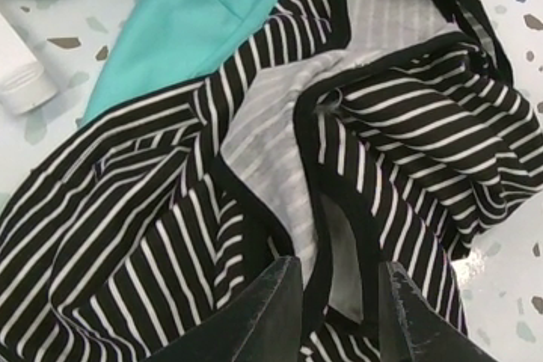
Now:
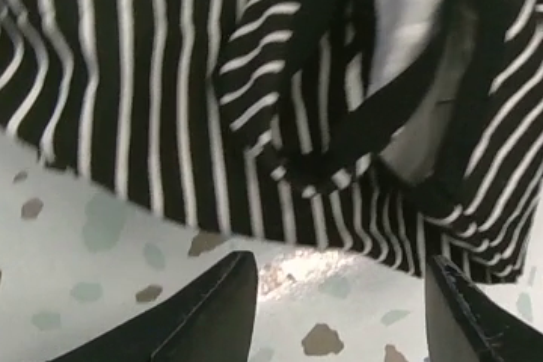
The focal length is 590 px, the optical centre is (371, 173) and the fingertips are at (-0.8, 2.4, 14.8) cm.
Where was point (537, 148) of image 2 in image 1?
[433, 259]
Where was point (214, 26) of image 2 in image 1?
[203, 281]
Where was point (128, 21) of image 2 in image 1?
[151, 309]
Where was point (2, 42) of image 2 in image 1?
[92, 348]
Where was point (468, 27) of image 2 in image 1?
[344, 222]
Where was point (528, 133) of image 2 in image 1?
[420, 257]
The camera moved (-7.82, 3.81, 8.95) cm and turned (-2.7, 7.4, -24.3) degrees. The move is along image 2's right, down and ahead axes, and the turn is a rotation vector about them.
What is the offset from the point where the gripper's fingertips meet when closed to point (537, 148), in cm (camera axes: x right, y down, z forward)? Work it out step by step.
Same point in image 1: (433, 259)
Lens distortion: small
Without the rotation = (433, 259) rotated by (2.7, -7.4, 24.3) degrees = (324, 233)
Parallax in x = 324 − 537 = -213 px
Pixels from centre = 324 − 371 = -47 px
Depth = (focal length × move right − pixels from centre × move ahead) ÷ parallax = (590 × (-7.82) − (-47) × 8.95) ÷ (-213) = (-4613.8 − (-420.65)) ÷ (-213) = -4193.15 ÷ (-213) = 19.7 cm
Right of the camera = (x − centre x) × depth ÷ focal length = (537 − 371) × 19.7 ÷ 590 = 5.5 cm
Down from the camera = (y − centre y) × depth ÷ focal length = (148 − 173) × 19.7 ÷ 590 = -0.8 cm
From the fingertips = (right, down, depth) − fingertips = (5.5, -0.8, 19.7) − (-0.8, 2.4, 14.8) = (6.3, -3.2, 4.9) cm
Would closing now pinch that exact spot? no
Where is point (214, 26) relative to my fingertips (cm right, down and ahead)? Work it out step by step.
Same point in image 1: (203, 281)
Lens distortion: small
Without the rotation = (203, 281) rotated by (2.7, -7.4, 24.3) degrees = (94, 160)
Parallax in y = 160 − 26 = 134 px
Pixels from centre = 160 − 173 = -13 px
Depth = (focal length × move down − pixels from centre × move ahead) ÷ parallax = (590 × 3.81 − (-13) × 8.95) ÷ 134 = (2247.9 − (-116.35)) ÷ 134 = 2364.25 ÷ 134 = 17.6 cm
Right of the camera = (x − centre x) × depth ÷ focal length = (214 − 371) × 17.6 ÷ 590 = -4.7 cm
Down from the camera = (y − centre y) × depth ÷ focal length = (26 − 173) × 17.6 ÷ 590 = -4.4 cm
From the fingertips = (right, down, depth) − fingertips = (-4.7, -4.4, 17.6) − (-0.8, 2.4, 14.8) = (-3.9, -6.8, 2.8) cm
Would closing now pinch that exact spot? no
